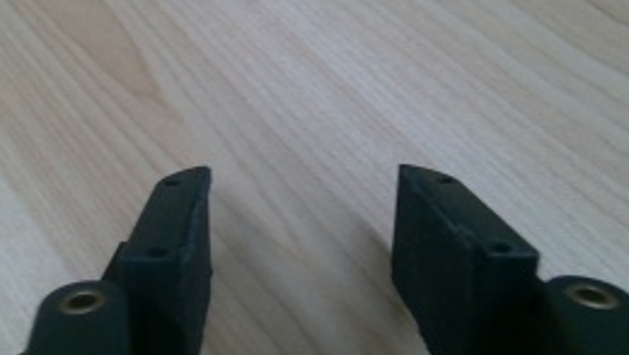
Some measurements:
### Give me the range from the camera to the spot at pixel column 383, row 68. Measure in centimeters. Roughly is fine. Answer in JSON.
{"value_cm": 13}

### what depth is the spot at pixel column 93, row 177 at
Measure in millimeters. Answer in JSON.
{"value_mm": 114}

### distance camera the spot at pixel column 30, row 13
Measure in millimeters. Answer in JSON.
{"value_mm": 132}

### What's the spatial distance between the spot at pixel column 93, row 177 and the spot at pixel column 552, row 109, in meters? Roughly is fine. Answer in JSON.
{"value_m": 0.11}

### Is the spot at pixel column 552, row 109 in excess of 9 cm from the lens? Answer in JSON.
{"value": true}

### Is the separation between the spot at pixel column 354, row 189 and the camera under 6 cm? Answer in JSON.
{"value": false}

